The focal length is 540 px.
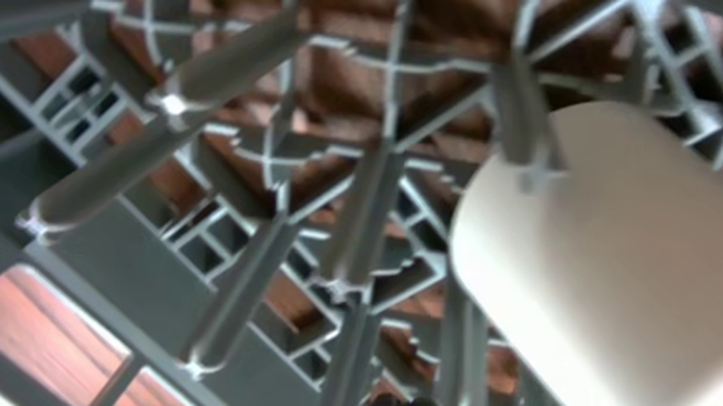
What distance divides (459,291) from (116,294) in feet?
0.40

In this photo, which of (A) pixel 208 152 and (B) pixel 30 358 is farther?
(B) pixel 30 358

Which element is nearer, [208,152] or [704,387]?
[704,387]

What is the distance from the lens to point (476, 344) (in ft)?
0.51

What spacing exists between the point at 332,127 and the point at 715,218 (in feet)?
0.45

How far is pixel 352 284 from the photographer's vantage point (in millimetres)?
125

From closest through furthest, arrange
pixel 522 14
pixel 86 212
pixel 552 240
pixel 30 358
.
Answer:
pixel 552 240 → pixel 86 212 → pixel 522 14 → pixel 30 358

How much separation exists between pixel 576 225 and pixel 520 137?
0.02 meters

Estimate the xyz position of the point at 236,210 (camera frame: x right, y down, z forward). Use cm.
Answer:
(-4.8, 0.3, 21.4)

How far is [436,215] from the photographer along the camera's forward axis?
0.20 m

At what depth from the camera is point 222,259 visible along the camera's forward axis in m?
0.23

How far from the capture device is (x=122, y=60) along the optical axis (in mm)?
206

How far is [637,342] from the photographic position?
10.0cm

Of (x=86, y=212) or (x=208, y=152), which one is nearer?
(x=86, y=212)

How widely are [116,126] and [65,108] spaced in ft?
0.06

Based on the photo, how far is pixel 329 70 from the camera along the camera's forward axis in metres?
0.20

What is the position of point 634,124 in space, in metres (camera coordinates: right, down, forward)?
(0.071, -0.021, 0.135)

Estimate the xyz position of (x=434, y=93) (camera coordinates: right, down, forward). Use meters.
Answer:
(0.026, -0.038, 0.188)

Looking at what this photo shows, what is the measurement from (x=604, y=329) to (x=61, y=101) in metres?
0.20

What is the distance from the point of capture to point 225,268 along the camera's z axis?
23.1 centimetres

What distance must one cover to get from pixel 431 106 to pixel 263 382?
13.7 cm

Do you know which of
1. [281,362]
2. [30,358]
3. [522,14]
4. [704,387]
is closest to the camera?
[704,387]

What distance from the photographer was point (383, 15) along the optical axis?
0.608ft
